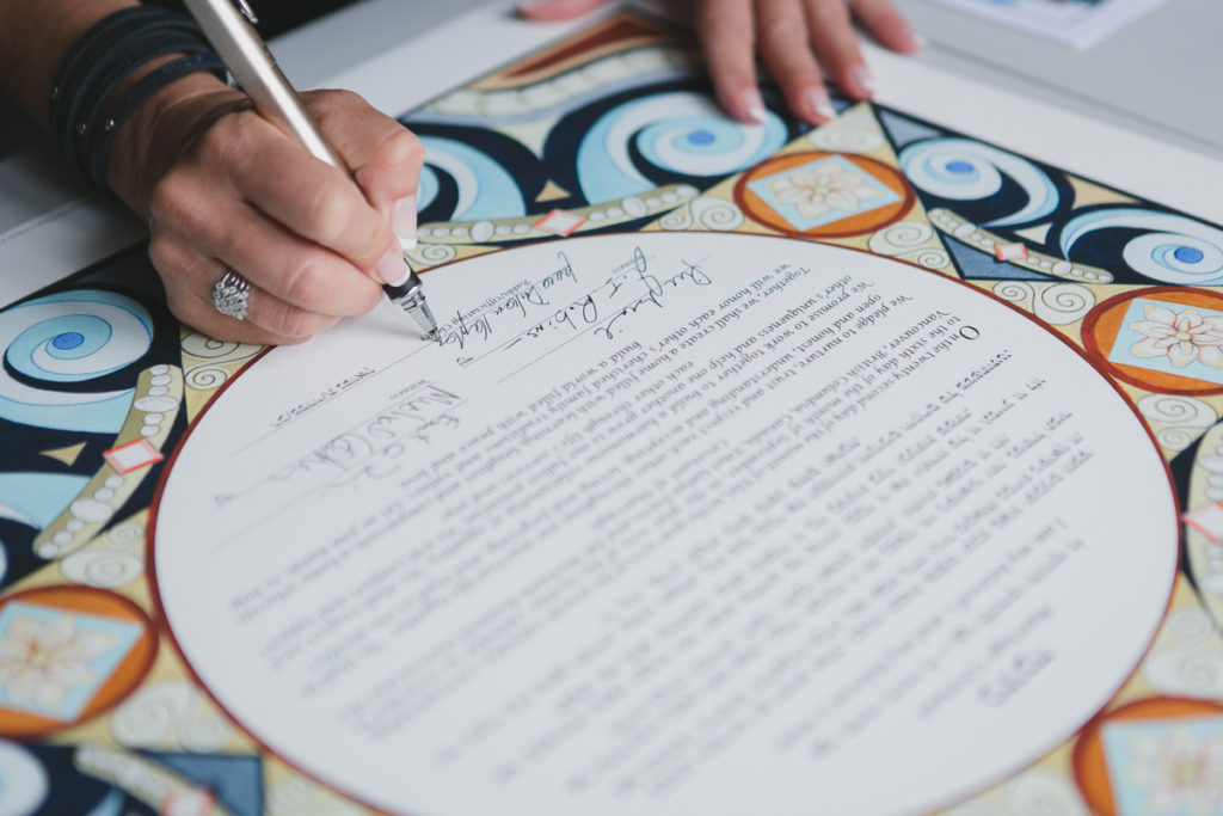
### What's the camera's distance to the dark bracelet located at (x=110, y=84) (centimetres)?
62 cm.

